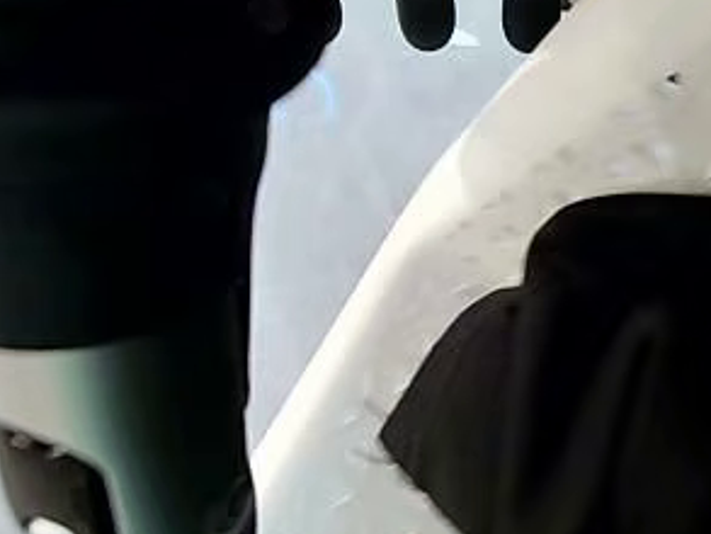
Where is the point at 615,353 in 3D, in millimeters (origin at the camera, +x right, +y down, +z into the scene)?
(37, 12, 106)

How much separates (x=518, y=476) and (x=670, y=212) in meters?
0.044

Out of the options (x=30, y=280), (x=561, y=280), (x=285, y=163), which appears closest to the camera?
(x=30, y=280)

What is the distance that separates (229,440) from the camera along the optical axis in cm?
8.0

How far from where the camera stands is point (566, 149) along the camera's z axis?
11.2 cm

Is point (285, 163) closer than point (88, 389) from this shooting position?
No

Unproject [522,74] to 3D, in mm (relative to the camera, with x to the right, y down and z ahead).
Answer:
(25, -29, 112)

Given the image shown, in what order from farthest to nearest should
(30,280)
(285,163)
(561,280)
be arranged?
1. (285,163)
2. (561,280)
3. (30,280)

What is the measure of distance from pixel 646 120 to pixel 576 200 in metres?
0.019

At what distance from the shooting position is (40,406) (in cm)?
7.0

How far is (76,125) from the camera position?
5.3 centimetres

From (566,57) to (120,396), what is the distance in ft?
0.241

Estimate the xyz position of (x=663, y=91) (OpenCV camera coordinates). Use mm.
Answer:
(40, -23, 94)

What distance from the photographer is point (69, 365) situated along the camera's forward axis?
6.7cm

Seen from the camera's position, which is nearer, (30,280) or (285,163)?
(30,280)

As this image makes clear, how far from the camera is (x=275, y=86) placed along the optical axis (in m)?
0.064

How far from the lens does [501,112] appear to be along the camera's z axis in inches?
4.78

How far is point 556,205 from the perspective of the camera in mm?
120

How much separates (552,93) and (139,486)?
2.94 inches

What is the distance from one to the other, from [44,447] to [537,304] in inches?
2.71

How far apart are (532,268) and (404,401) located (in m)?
0.041

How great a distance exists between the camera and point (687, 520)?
9.6 centimetres
